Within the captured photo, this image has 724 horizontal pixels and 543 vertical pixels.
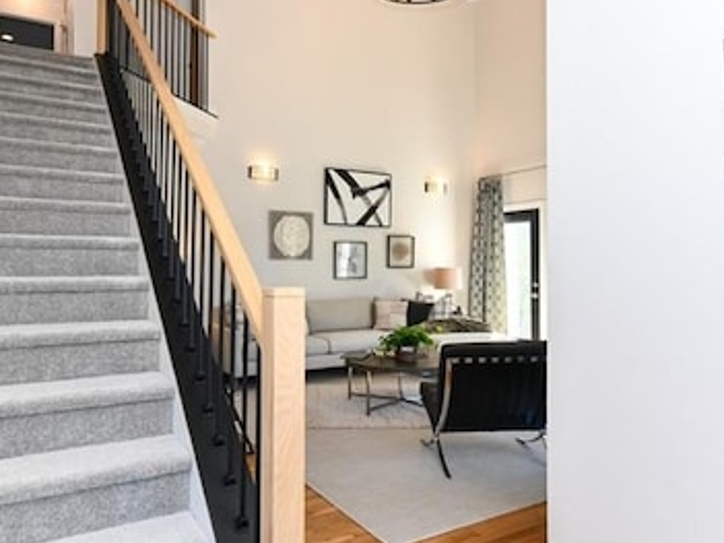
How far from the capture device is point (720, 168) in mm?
1895

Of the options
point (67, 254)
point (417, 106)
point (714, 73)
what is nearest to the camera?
point (714, 73)

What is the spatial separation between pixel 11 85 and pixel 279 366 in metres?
3.53

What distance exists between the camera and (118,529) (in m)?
1.77

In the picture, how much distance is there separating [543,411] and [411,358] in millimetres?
1202

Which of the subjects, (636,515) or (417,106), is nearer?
(636,515)

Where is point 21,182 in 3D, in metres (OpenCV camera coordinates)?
(-1.81, -0.47, 2.92)

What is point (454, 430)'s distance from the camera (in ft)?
11.6

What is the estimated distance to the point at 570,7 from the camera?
236 cm

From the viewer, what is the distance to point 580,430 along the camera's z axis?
232cm

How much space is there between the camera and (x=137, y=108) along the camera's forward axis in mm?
3989

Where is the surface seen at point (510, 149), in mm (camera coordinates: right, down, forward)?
(1871, -1555, 7447)

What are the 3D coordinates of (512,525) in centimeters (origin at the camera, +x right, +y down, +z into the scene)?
(74, 126, 290)

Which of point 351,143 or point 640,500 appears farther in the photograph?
point 351,143

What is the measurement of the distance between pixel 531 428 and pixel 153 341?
7.89 feet

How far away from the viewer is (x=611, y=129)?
7.25 feet

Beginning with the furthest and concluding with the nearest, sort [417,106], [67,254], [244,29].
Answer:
[417,106]
[244,29]
[67,254]

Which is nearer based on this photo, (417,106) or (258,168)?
(258,168)

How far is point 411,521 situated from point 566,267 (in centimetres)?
147

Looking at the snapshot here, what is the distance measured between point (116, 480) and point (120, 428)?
0.91ft

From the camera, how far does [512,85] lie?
7424 mm

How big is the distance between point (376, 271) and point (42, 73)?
4293 mm

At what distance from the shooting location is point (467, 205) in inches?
311
